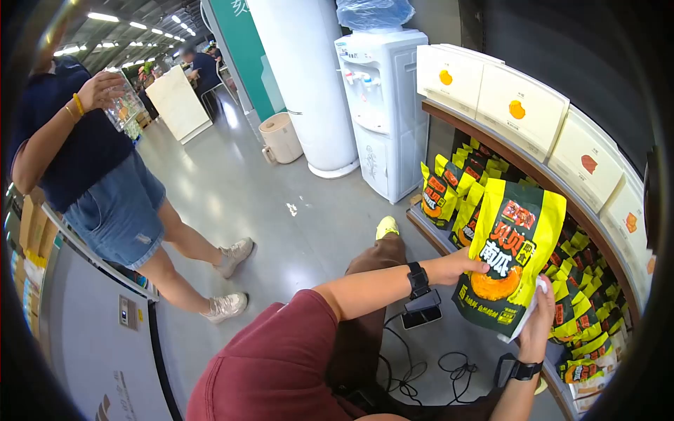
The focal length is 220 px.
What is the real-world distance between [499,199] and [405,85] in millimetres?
515

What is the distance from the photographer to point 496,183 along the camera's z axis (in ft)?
1.031

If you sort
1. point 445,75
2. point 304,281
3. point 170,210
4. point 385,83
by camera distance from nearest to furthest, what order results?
point 445,75, point 385,83, point 170,210, point 304,281

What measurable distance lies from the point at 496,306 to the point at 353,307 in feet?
0.863

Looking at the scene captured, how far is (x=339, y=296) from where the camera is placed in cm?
34.9

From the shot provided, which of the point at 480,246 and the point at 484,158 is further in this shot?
the point at 484,158

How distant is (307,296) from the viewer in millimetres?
293

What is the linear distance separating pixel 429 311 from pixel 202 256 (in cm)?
98.8

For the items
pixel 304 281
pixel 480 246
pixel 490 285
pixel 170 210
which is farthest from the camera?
pixel 304 281

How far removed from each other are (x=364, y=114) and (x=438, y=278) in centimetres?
70.7

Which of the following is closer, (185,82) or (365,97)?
(365,97)

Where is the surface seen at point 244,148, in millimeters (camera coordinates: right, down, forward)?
(-872, -517, 1962)

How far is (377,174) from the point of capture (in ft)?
3.270

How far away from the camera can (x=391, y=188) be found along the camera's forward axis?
100.0 centimetres

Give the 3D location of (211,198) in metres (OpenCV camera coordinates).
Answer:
(-1.057, -0.023, 1.663)

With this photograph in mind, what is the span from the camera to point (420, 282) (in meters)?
0.361

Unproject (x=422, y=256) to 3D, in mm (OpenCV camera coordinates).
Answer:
(391, 242, 865)

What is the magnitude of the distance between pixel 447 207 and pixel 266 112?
55.08 inches

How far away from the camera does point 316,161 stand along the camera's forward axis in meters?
1.264

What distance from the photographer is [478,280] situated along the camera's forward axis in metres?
0.300

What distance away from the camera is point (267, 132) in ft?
4.402

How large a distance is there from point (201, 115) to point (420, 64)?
103.86 inches

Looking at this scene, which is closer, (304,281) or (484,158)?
(484,158)
